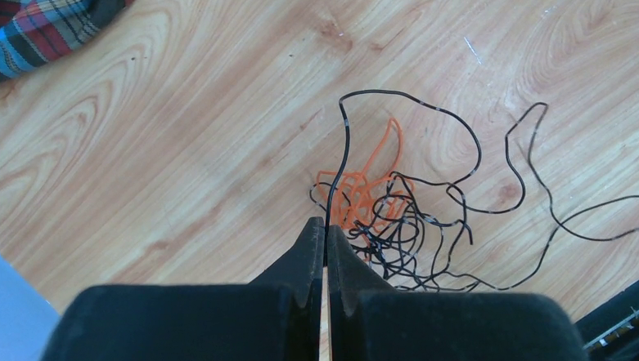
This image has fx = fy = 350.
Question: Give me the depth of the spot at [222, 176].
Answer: 0.272 m.

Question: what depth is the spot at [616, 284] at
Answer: 0.256 m.

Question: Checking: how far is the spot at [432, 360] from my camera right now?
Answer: 0.030 m.

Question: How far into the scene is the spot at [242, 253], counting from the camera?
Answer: 0.279 m.

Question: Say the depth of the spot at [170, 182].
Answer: 0.276 m.

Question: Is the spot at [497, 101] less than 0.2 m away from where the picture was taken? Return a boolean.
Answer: False

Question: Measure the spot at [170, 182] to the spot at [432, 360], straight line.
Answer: 0.276 m.

